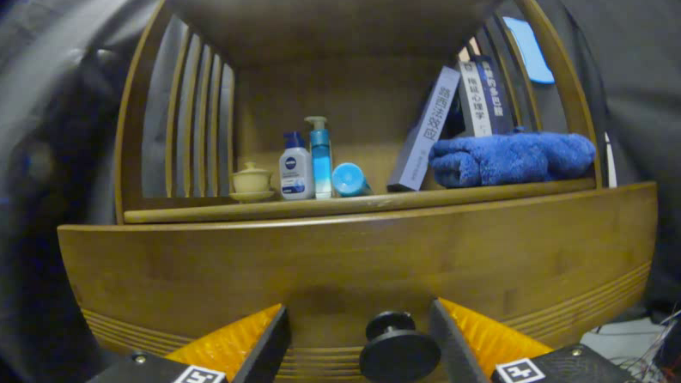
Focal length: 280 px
> Find the real distance, not the image one, between the spot at (x=329, y=271) and the spot at (x=457, y=147).
approx 213 millimetres
> Which is the far one, the spot at (x=273, y=86) or the spot at (x=328, y=240)?
The spot at (x=273, y=86) lies farther out.
> Camera-wise, the spot at (x=457, y=147) or the spot at (x=329, y=271), which is closer?
The spot at (x=329, y=271) is nearer.
> How far off is the spot at (x=524, y=160) from whoever took this picture?
Approximately 223 millimetres.
> I'd like the distance from the camera to the spot at (x=513, y=307).
The spot at (x=513, y=307) sits about 150 millimetres away.
> If I'm looking through this camera, how far away is the spot at (x=225, y=336)?
About 105 millimetres from the camera.
